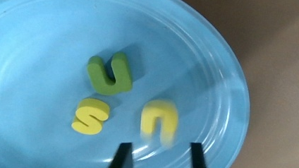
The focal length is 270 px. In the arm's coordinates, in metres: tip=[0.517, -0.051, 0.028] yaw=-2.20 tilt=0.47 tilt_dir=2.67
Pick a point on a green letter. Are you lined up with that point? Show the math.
Green letter: pixel (121, 76)
Where the gripper would land: (159, 128)
Error right in the image ≈ -0.020 m
Error up in the image ≈ 0.046 m
Image right, in the arm's axes = (cos(yaw), sin(yaw)) = (cos(-2.20), sin(-2.20)) = (-0.589, -0.808)
Image up, in the arm's axes = (-sin(yaw), cos(yaw)) = (0.808, -0.589)
Move = error right × image right + error up × image up = -0.020 × (-0.589, -0.808) + 0.046 × (0.808, -0.589) = (0.049, -0.011) m
New position = tip + move = (0.517, -0.051) + (0.049, -0.011) = (0.566, -0.062) m
Distance to move = √(0.049² + (-0.011)²) = 0.050 m
Lined up (within 0.02 m)? 0.050 ≥ 0.02, so no
